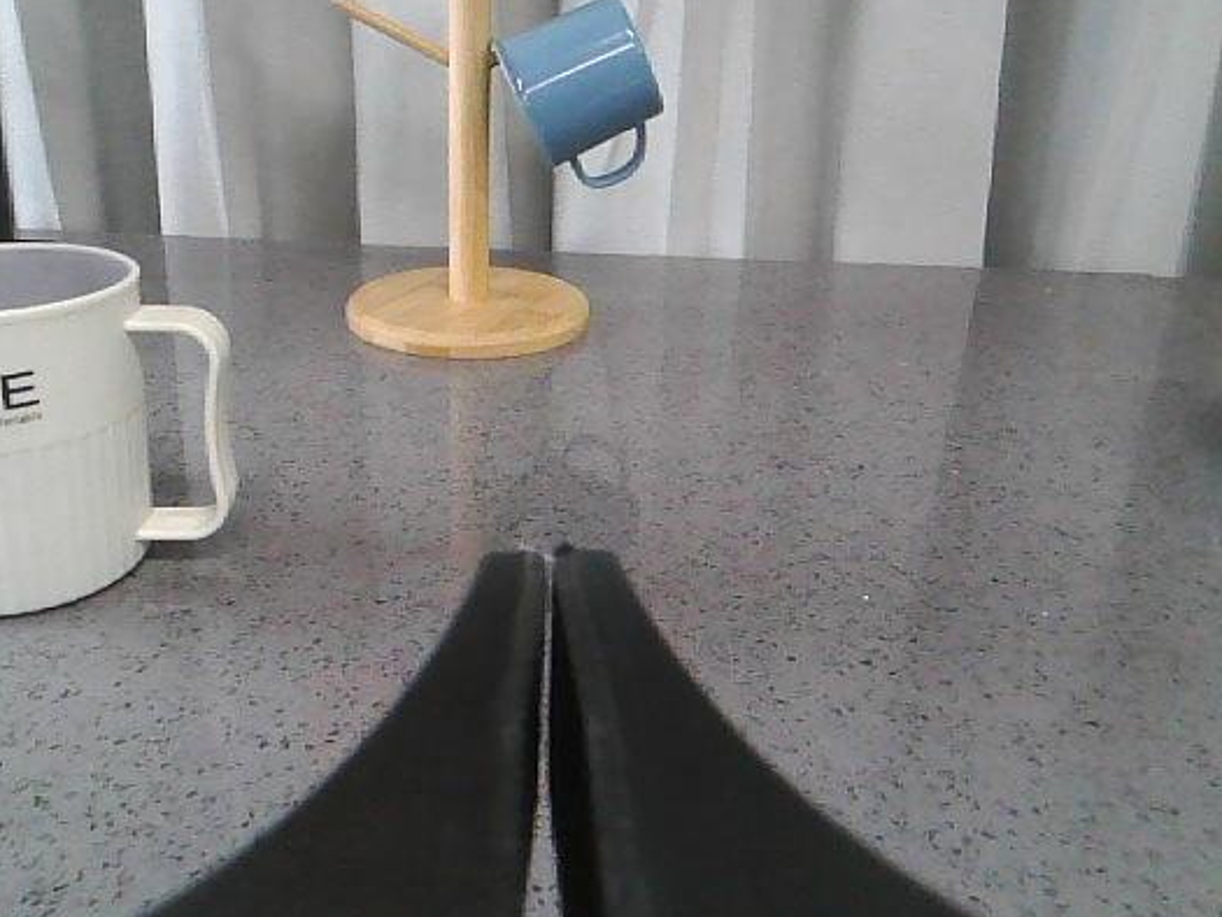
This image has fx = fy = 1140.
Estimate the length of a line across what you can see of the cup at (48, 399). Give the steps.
Physical size ≈ 11.8 cm
Edge pixels: (14, 243), (91, 593)
Apparent size = √((91 - 14)² + (593 - 243)²) = 358 px
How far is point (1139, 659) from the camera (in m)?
0.338
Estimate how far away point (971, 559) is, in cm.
39.1
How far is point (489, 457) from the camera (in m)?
0.460
